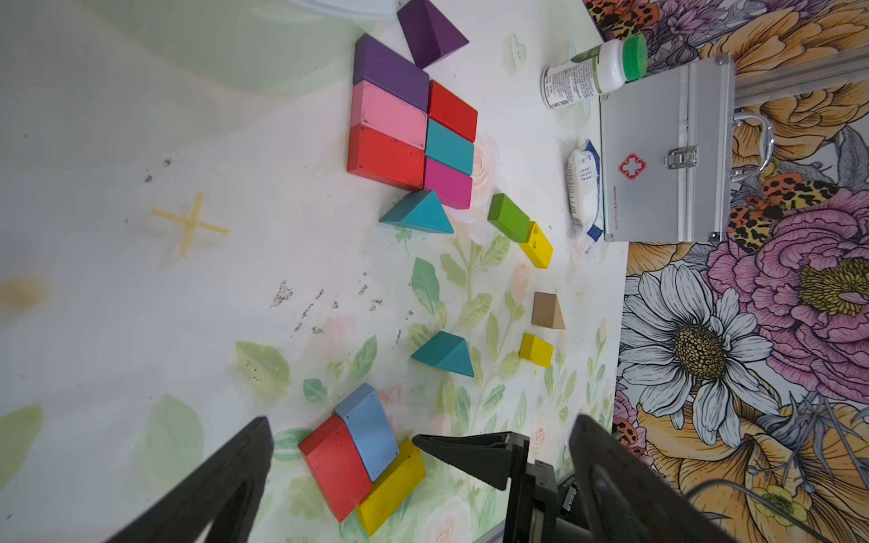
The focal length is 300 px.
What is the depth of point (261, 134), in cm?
18.0
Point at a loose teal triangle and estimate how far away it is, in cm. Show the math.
Location: (444, 353)
Edge pixels: (441, 369), (452, 334)
Size in the image = √((452 − 441)² + (369 − 334)²) = 37 px
True size ≈ 3.2 cm
Distance from the camera = focal length × true size ÷ size in the image = 300 × 3.2 ÷ 37 = 25.9 cm
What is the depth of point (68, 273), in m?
0.13
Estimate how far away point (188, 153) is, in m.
0.16
